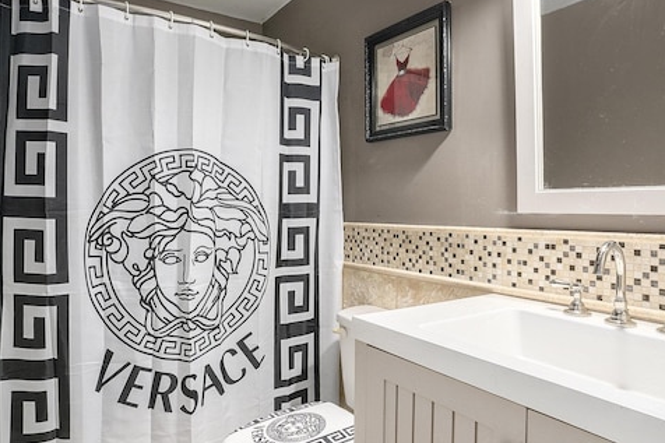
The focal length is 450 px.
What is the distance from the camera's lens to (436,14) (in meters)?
1.57

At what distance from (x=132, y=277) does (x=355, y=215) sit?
0.95 metres

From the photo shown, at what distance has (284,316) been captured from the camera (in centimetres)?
189

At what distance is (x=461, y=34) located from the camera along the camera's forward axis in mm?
1512

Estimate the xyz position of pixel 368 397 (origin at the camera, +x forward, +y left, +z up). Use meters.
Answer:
(1.04, -0.08, -0.40)

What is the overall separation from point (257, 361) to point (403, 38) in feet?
4.61

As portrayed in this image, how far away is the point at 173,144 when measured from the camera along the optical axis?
5.32ft

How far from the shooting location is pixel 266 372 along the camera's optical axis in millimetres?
1856

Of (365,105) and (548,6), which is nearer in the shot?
(548,6)

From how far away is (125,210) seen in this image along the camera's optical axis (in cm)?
156

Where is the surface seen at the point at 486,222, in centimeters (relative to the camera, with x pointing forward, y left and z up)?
(144, -50, 0)

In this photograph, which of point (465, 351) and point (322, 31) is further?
point (322, 31)

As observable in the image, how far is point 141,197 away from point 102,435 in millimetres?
820

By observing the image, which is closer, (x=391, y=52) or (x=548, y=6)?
(x=548, y=6)

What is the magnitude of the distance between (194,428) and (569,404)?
1.41 metres

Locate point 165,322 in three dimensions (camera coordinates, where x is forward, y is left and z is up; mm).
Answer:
(1632, 602, -360)

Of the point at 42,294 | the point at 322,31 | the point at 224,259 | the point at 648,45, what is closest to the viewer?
the point at 648,45

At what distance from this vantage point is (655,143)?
1067 mm

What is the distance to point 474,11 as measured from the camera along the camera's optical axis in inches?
57.7

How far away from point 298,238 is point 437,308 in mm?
864

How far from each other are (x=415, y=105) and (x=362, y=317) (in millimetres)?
950

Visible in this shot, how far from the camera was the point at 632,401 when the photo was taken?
2.03 feet

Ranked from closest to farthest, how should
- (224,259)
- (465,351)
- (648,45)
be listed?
(465,351), (648,45), (224,259)
